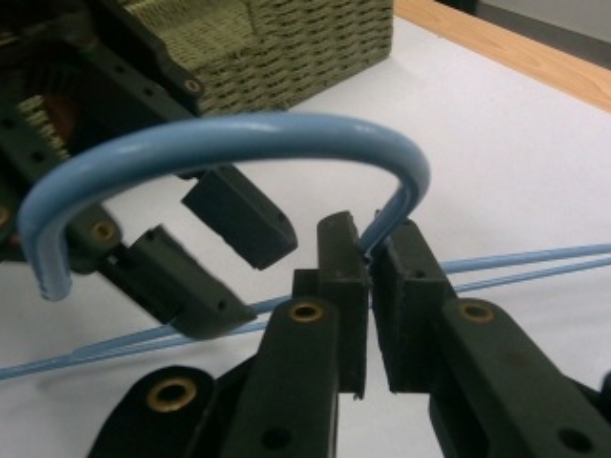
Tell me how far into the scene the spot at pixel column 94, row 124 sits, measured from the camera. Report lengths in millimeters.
148
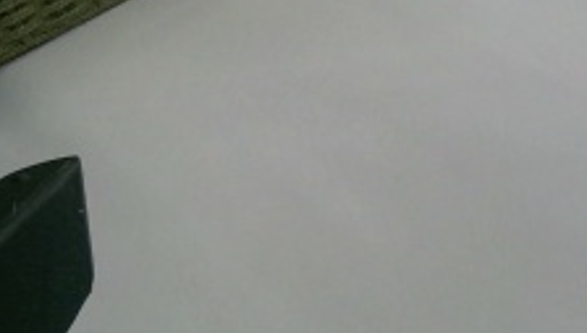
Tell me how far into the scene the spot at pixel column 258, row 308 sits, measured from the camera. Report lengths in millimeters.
243
